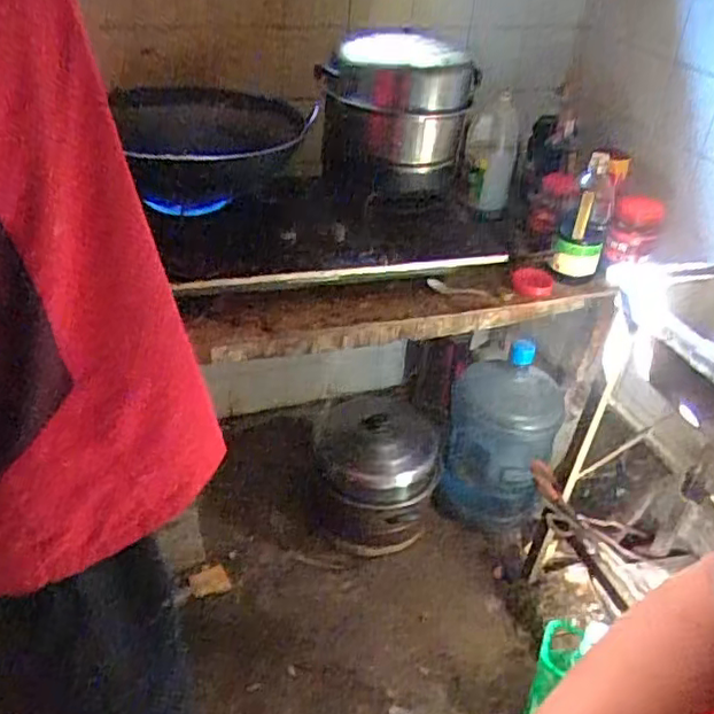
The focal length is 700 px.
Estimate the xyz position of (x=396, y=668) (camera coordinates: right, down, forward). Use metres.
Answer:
(0.086, 0.676, 1.523)

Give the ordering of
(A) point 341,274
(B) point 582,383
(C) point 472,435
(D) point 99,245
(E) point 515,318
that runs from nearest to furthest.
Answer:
(D) point 99,245 < (A) point 341,274 < (E) point 515,318 < (C) point 472,435 < (B) point 582,383

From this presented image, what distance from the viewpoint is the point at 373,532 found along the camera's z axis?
66.53 inches

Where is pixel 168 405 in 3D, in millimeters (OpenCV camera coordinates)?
(-188, 49, 699)

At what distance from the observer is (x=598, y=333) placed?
5.752ft

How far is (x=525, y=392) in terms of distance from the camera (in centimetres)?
170.1

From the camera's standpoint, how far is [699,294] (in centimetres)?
124.4

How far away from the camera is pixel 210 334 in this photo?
1.31 metres

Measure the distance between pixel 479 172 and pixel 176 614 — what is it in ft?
4.11

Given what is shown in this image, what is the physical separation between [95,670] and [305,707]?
44.2 cm

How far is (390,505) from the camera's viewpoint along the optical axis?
1.67 metres

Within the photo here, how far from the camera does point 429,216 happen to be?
5.536ft

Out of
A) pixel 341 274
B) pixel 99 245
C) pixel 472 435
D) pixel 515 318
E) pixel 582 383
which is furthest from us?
pixel 582 383

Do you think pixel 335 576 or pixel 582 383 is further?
pixel 582 383

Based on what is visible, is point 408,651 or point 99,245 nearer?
point 99,245

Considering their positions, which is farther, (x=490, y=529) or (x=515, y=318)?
(x=490, y=529)

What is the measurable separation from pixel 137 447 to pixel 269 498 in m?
1.12

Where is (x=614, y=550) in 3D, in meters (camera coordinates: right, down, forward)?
(0.581, 0.436, 1.581)

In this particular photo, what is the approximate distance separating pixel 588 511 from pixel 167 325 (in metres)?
1.29

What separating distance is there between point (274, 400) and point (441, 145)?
1.07m

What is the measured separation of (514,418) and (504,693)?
597 mm

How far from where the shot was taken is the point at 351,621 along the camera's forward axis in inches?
63.60

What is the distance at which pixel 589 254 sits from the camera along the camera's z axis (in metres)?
1.47
